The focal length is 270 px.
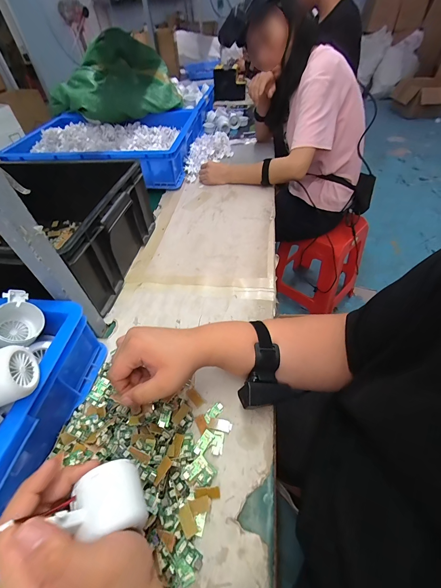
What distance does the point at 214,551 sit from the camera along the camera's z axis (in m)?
0.29

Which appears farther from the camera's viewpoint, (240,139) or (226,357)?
(240,139)

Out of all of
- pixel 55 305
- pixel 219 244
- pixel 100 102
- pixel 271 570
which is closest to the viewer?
pixel 271 570

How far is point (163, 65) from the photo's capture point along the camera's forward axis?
1076 millimetres

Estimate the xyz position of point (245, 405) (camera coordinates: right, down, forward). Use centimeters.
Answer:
(3.3, 14.9, 35.6)

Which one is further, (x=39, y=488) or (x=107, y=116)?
(x=107, y=116)

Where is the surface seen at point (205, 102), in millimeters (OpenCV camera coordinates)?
(-70, -880, 1226)

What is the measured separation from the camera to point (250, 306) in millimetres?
513

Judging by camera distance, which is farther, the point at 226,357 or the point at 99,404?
the point at 99,404

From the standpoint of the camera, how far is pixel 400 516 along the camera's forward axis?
25.5cm

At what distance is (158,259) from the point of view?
0.63 meters

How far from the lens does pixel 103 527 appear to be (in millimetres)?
214

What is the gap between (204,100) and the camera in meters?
1.21

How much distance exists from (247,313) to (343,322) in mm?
166

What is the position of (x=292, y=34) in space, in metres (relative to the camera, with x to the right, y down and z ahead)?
(0.218, -0.786, 0.805)

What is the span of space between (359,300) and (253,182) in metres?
0.93

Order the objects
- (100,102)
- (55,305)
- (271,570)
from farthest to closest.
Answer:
1. (100,102)
2. (55,305)
3. (271,570)

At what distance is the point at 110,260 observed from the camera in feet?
1.78

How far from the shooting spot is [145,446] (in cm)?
33.9

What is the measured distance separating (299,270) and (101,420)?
4.891 feet

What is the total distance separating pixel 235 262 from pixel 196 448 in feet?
1.24

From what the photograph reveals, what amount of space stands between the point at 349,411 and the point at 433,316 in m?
0.18

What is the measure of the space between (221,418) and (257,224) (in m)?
0.51
